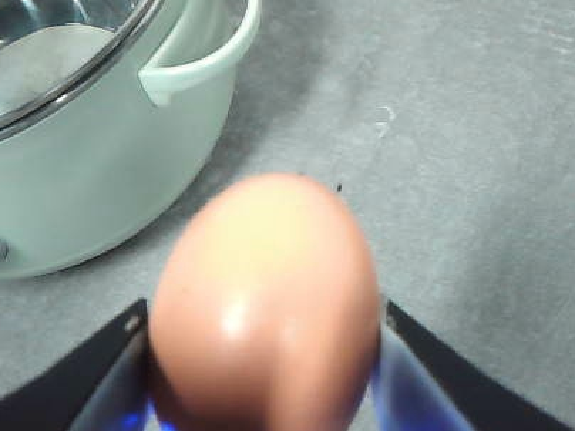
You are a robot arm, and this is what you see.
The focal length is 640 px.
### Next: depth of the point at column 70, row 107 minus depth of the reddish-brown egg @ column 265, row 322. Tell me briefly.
0.147 metres, approximately.

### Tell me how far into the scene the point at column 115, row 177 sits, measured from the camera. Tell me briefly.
The depth is 0.294 metres.

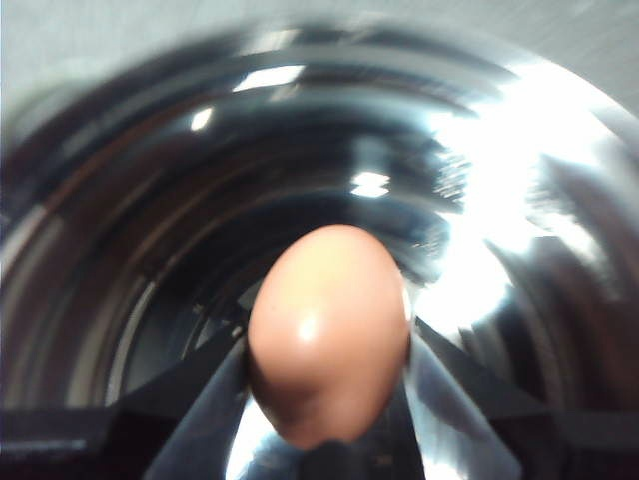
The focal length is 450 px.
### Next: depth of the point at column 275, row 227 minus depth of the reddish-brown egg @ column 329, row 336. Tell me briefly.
0.133 metres, approximately.

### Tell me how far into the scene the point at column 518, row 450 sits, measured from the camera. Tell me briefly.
The depth is 0.069 metres.

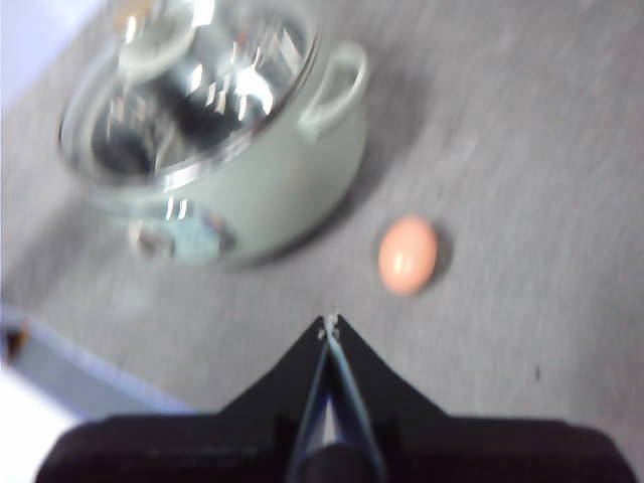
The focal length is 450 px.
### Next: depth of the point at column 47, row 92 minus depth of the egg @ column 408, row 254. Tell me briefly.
0.420 metres, approximately.

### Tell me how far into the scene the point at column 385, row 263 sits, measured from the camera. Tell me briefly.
The depth is 0.342 metres.

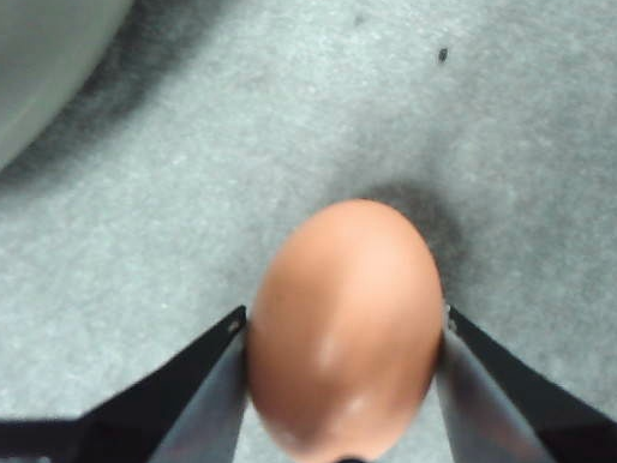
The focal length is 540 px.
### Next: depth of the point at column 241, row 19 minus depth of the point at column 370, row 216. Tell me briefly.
0.034 metres, approximately.

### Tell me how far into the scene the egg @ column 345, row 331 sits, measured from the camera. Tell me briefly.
The depth is 0.101 metres.

